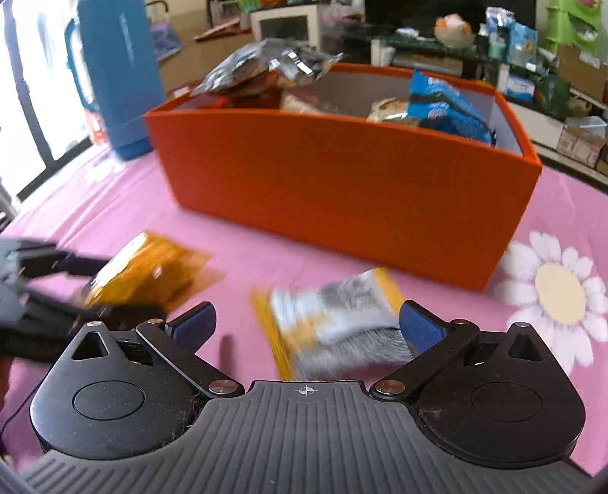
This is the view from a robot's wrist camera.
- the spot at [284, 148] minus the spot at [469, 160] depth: 1.8 in
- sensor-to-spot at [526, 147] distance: 4.8 in
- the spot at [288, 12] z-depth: 50.4 in
